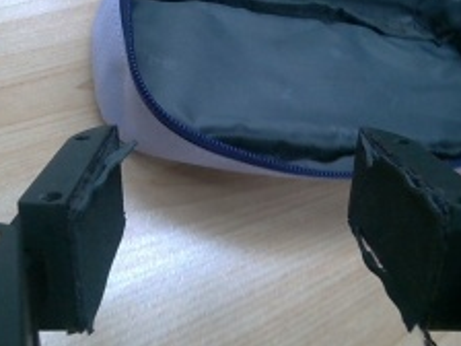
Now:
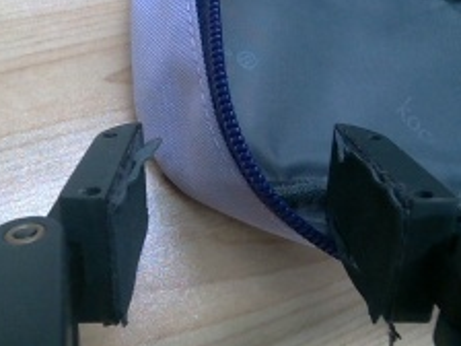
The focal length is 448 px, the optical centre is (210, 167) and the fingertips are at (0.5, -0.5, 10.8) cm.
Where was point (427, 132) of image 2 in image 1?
[305, 109]
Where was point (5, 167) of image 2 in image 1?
[13, 142]
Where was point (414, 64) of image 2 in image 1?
[297, 67]
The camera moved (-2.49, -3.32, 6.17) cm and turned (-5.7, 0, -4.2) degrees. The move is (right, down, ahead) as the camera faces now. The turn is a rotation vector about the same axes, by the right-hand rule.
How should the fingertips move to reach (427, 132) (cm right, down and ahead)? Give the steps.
Match in image 1: (305, 109)
Lens distortion: small
With the camera's turn undone = (305, 109) rotated by (5.7, 0, 4.2) degrees = (312, 70)
Shift in x = 312 − 427 = -115 px
Pixels from centre = 312 − 210 = 102 px
Depth = (focal length × move right − pixels from centre × move ahead) ÷ shift = (448 × (-2.49) − 102 × 6.17) ÷ (-115) = (-1115.52 − 629.34) ÷ (-115) = -1744.86 ÷ (-115) = 15.2 cm
Right of the camera = (x − centre x) × depth ÷ focal length = (427 − 210) × 15.2 ÷ 448 = 7.4 cm
Down from the camera = (y − centre y) × depth ÷ focal length = (132 − 167) × 15.2 ÷ 448 = -1.2 cm
From the fingertips = (right, down, depth) − fingertips = (7.4, -1.2, 15.2) − (0.5, -0.5, 10.8) = (6.9, -0.7, 4.4) cm
Is that point where the fingertips would close? no
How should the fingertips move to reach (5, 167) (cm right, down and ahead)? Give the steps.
Match in image 1: (13, 142)
Lens distortion: small
With the camera's turn undone = (13, 142) rotated by (5.7, 0, 4.2) degrees = (15, 82)
Shift in y = 82 − 167 = -85 px
Pixels from centre = 82 − 167 = -85 px
Depth = (focal length × move down − pixels from centre × move ahead) ÷ shift = (448 × (-3.32) − (-85) × 6.17) ÷ (-85) = (-1487.36 − (-524.45)) ÷ (-85) = -962.91 ÷ (-85) = 11.3 cm
Right of the camera = (x − centre x) × depth ÷ focal length = (5 − 210) × 11.3 ÷ 448 = -5.2 cm
Down from the camera = (y − centre y) × depth ÷ focal length = (167 − 167) × 11.3 ÷ 448 = 0.0 cm
From the fingertips = (right, down, depth) − fingertips = (-5.2, 0.0, 11.3) − (0.5, -0.5, 10.8) = (-5.7, 0.5, 0.5) cm
Is that point where the fingertips would close? no
